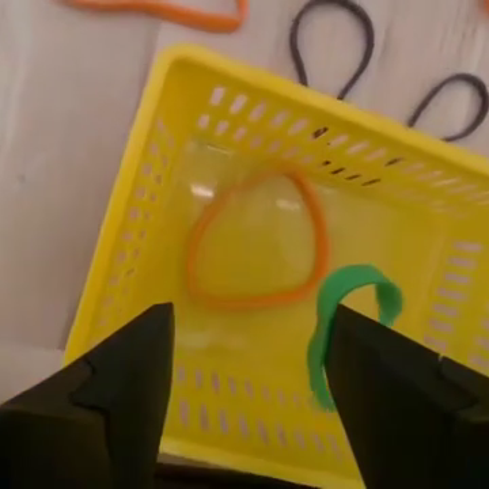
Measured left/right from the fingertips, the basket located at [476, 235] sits 9.9 centimeters to the right.
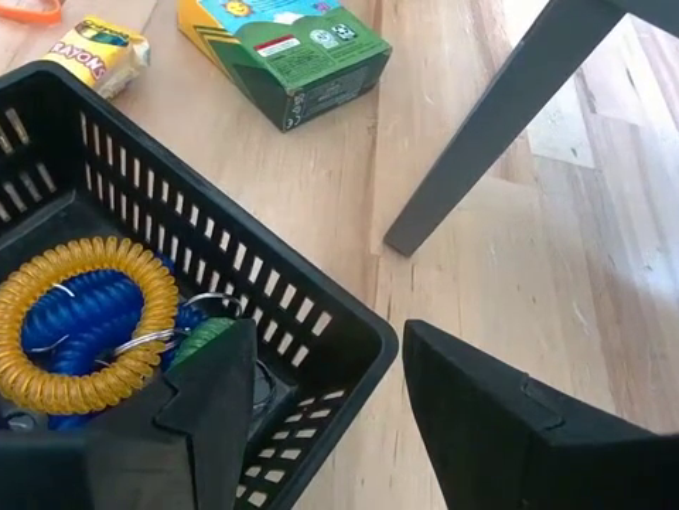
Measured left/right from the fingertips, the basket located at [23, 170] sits 11.3 centimeters to the left.
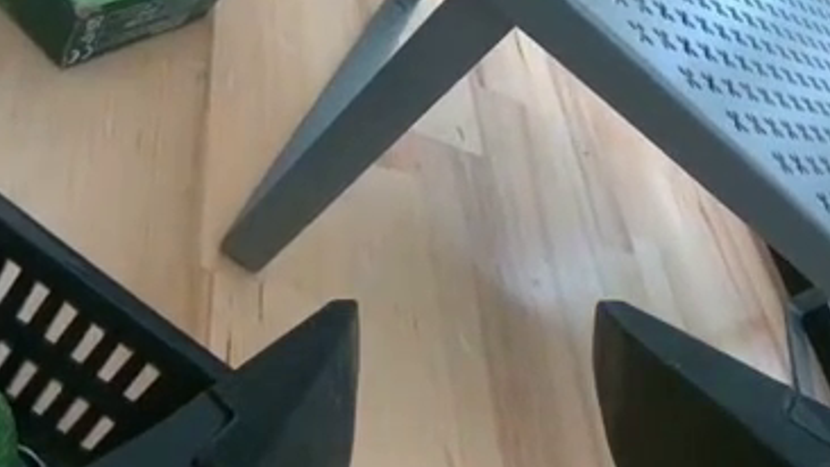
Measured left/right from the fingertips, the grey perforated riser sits 5.1 centimeters to the right.
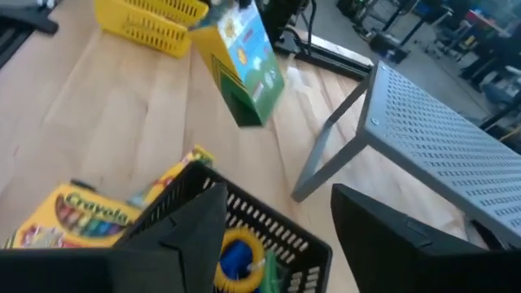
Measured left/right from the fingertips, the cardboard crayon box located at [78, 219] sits 14.8 centimeters to the left.
